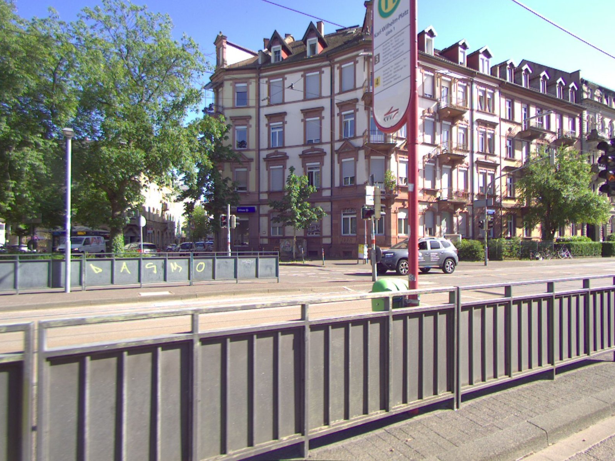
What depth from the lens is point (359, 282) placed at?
12.4 metres

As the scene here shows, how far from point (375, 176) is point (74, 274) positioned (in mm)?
22543

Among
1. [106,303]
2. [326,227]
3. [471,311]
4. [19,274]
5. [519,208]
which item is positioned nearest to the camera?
[471,311]

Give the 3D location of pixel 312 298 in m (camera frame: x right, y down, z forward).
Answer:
(0.12, 1.69, 9.77)

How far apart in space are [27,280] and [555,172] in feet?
118

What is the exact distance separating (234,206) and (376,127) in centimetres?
3012

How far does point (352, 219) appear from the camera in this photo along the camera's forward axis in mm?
29879

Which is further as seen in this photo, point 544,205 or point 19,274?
point 544,205

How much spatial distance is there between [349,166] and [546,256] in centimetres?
1736

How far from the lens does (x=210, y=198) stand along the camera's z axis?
110 ft

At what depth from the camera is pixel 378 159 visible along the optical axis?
28.9 meters

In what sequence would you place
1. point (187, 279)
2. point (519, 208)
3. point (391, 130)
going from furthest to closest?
point (519, 208) → point (187, 279) → point (391, 130)

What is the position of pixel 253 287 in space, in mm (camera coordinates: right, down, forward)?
(-1543, 1539, 10699)

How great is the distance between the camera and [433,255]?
57.3 feet

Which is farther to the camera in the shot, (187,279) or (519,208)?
(519,208)

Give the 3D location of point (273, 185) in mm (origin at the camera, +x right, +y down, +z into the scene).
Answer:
(-2894, -3714, 32460)

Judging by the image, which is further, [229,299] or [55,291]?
[55,291]

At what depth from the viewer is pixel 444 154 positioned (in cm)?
3097

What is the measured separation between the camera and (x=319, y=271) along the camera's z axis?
1805 centimetres

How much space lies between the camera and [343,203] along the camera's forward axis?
2957cm

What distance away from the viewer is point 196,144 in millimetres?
17220

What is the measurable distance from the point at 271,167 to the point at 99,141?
16708 mm

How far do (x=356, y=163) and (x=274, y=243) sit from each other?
9.49 metres
